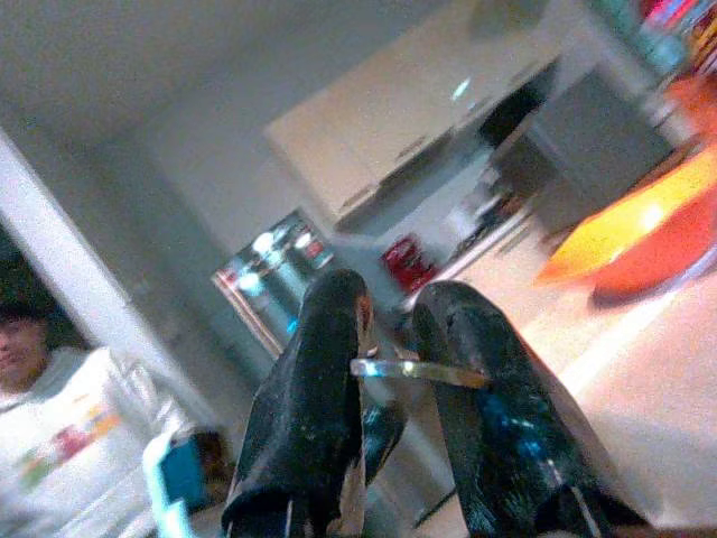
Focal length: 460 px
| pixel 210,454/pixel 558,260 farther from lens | pixel 558,260 |
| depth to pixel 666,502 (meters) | 0.185 |
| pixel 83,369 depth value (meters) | 1.314 |
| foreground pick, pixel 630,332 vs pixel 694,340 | pixel 694,340 |
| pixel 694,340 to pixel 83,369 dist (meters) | 1.463 |
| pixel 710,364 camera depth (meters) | 0.247 |
